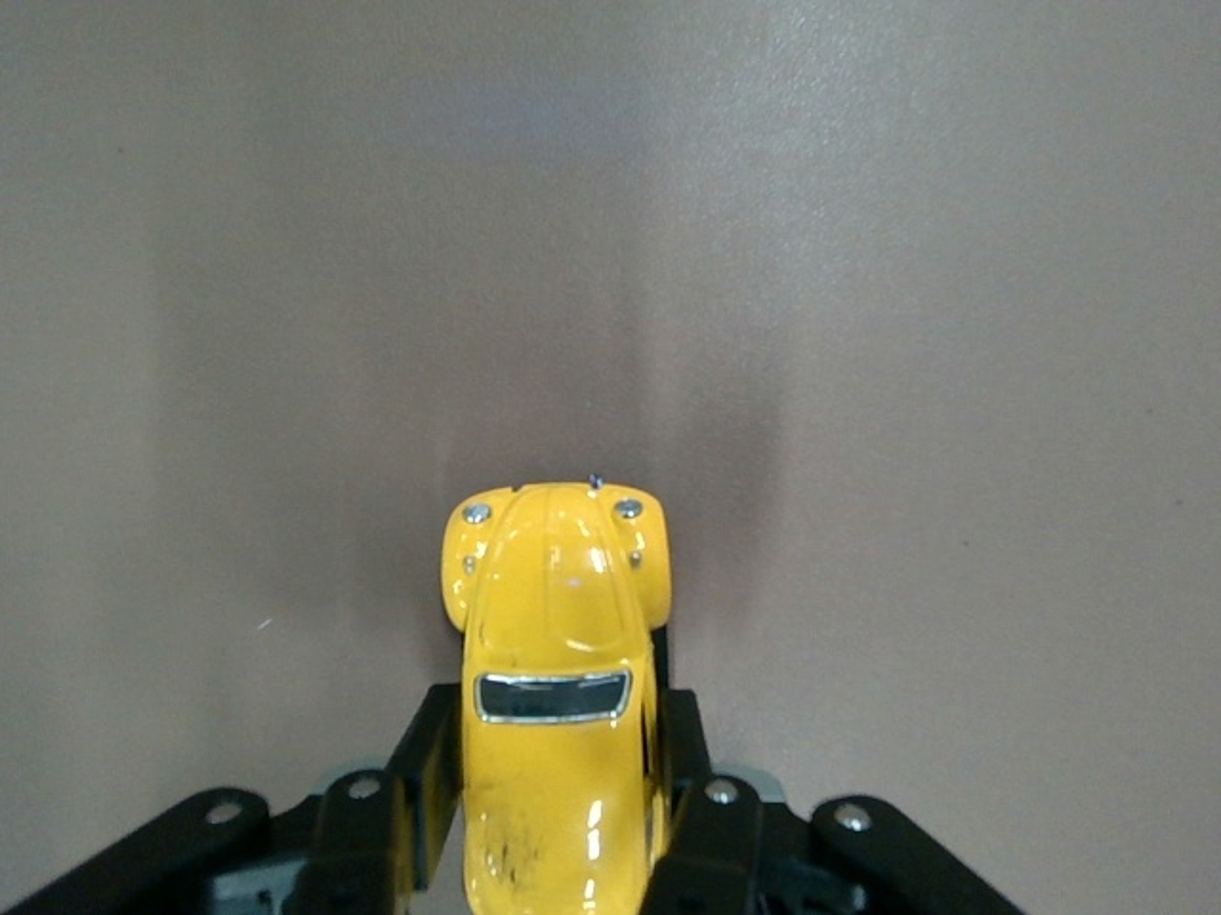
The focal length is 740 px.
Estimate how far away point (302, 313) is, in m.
0.16
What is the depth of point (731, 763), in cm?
16.7
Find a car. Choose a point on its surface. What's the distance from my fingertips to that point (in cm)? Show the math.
Where the fingertips would meet: pixel (566, 729), depth ≈ 16.4 cm
Car: pixel (558, 708), depth ≈ 13.2 cm
Ahead = object depth - fingertip depth = 13.2 - 16.4 = -3.2 cm
Right of the fingertips ≈ 0.1 cm
Down from the fingertips ≈ -1.5 cm
Total distance = sqrt(ahead^2 + right^2 + down^2) = sqrt((-3.2)^2 + 0.1^2 + (-1.5)^2) = 3.5 cm
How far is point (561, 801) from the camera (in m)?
0.13
